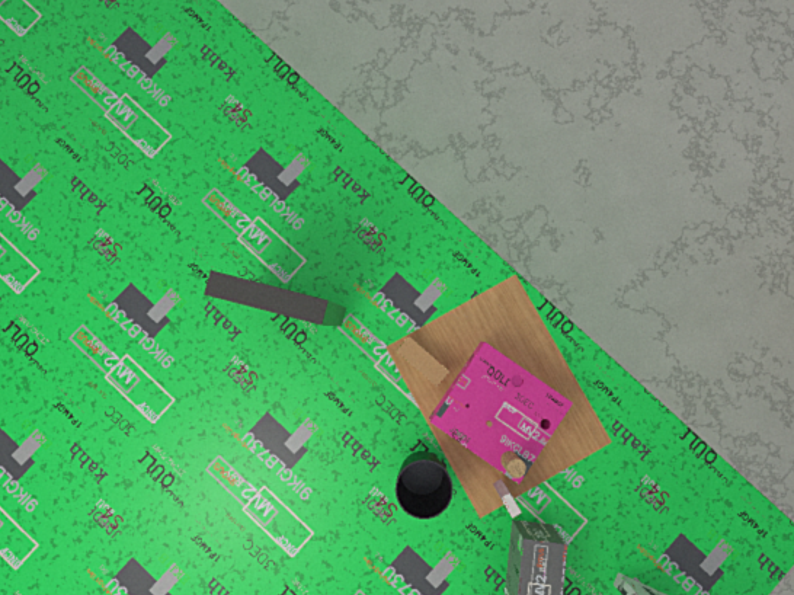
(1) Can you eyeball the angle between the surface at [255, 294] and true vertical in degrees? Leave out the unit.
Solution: 90
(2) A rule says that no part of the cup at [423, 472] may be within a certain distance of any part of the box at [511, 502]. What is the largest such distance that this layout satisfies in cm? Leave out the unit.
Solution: 6.1
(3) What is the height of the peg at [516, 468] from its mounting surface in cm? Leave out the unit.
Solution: 4.6
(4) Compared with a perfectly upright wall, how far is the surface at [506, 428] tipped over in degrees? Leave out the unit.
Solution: 90
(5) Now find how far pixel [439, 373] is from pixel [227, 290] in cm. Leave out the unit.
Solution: 30.3
